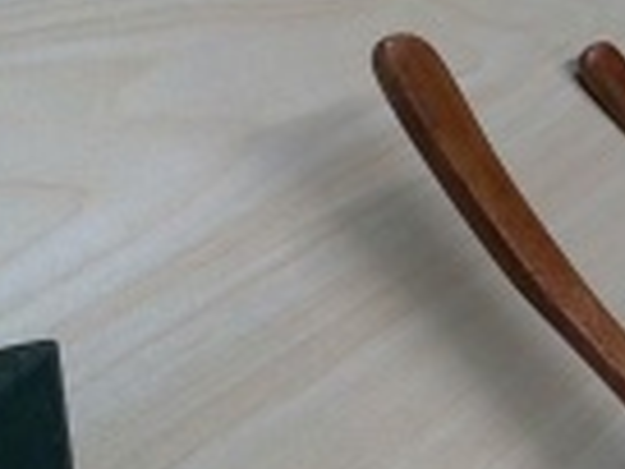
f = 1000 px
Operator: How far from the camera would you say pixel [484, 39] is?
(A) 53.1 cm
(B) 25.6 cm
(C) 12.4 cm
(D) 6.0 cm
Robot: (B)
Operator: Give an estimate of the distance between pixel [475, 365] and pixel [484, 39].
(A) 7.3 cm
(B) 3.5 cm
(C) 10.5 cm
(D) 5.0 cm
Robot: (C)
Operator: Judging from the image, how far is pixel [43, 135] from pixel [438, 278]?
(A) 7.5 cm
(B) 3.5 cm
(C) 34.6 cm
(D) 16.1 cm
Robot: (A)
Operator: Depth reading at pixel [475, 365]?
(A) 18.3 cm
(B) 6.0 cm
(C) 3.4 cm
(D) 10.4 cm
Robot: (A)
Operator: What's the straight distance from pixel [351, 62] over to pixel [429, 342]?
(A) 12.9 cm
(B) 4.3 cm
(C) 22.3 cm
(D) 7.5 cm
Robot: (D)
